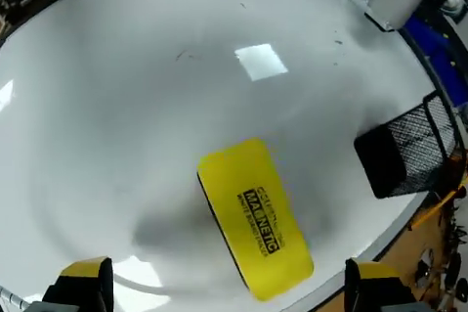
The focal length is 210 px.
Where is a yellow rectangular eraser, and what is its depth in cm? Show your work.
Location: (239, 180)
Edges: (223, 233), (288, 205)
Size in the image = √((288 − 223)² + (233 − 205)²) = 71 px
Physical size ≈ 4.8 cm
Distance = focal length × physical size / size in the image = 210 × 4.8 / 71 = 14.2 cm
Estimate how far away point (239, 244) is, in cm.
13.0
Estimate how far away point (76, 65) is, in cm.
16.2
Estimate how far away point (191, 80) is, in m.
0.17
